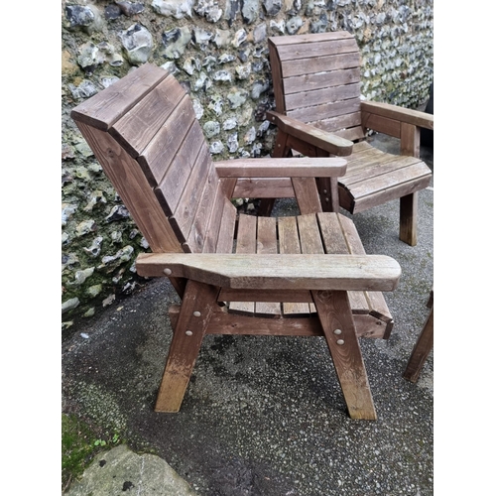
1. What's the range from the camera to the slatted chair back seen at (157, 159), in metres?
About 1.32 m.
